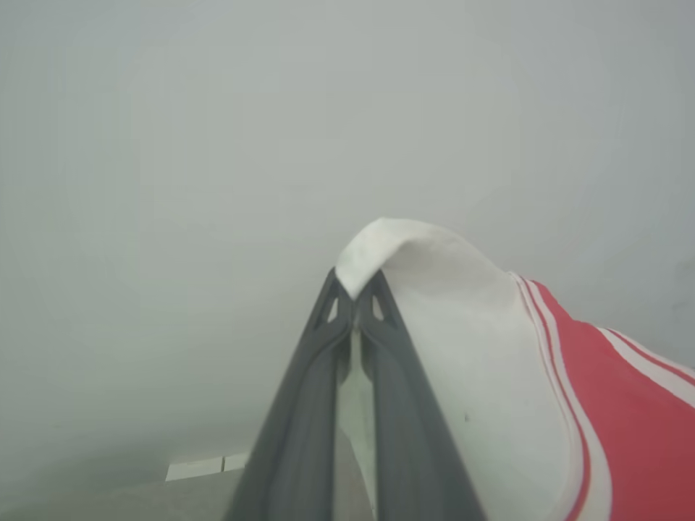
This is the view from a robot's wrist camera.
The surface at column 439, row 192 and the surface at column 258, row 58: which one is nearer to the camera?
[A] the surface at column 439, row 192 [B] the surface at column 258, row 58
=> B
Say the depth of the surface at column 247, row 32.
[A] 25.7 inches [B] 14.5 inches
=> B
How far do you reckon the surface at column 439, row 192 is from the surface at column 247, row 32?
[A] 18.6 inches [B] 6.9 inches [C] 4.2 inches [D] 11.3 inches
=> D
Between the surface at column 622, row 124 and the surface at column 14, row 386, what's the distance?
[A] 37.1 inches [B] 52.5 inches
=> A
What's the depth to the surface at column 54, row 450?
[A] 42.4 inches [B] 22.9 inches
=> B
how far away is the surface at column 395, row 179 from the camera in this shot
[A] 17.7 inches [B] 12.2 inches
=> A
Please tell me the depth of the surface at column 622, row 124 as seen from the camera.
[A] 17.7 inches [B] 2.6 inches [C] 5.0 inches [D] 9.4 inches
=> A
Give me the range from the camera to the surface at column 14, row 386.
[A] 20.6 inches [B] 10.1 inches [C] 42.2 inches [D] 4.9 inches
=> A
